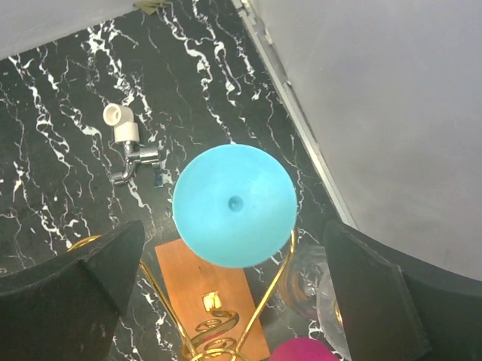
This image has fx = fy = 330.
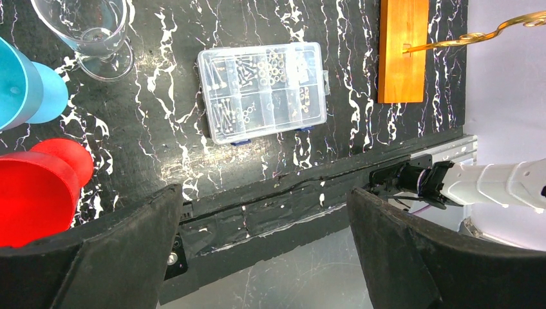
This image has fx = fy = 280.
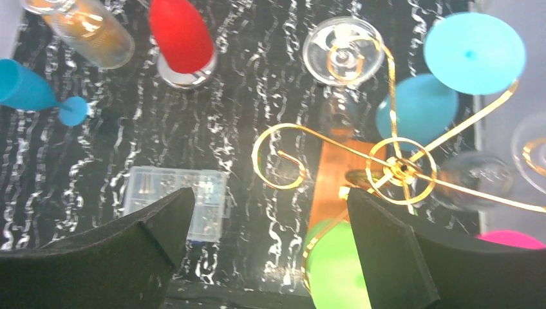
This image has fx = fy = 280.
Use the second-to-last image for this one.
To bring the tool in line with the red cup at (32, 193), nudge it left.
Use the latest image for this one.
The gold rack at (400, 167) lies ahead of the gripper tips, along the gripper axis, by 2 inches.
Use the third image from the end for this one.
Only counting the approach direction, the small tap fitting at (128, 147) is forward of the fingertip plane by 12 inches.
